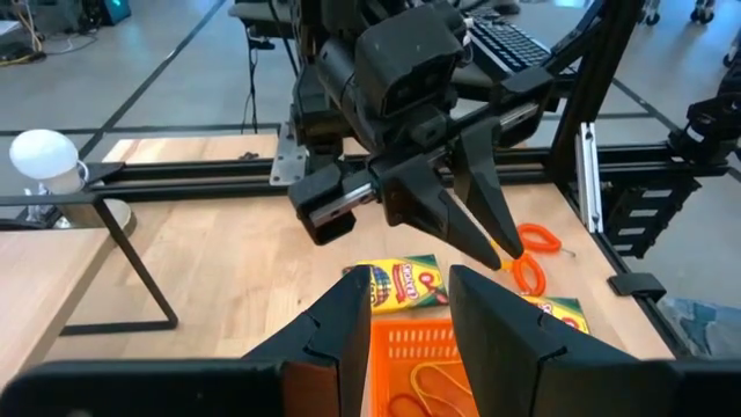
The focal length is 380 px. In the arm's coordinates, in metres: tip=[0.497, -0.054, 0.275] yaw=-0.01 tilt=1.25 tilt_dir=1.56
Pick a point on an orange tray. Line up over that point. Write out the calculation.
Orange tray: pixel (410, 342)
Spot straight below the gripper: below the image
Error right in the image ≈ 0.025 m
Error up in the image ≈ 0.130 m
Image right, in the arm's axes = (cos(yaw), sin(yaw)) = (cos(-0.01), sin(-0.01)) = (1.000, -0.010)
Image up, in the arm's axes = (-sin(yaw), cos(yaw)) = (0.010, 1.000)
Move = error right · image right + error up · image up = 0.025 · (1.000, -0.010) + 0.130 · (0.010, 1.000) = (0.026, 0.130) m
New position = tip + move = (0.497, -0.054) + (0.026, 0.130) = (0.523, 0.076) m
Distance to move = √(0.026² + 0.130²) = 0.133 m
Lined up to begin with (within 0.02 m)? 0.133 ≥ 0.02, so no
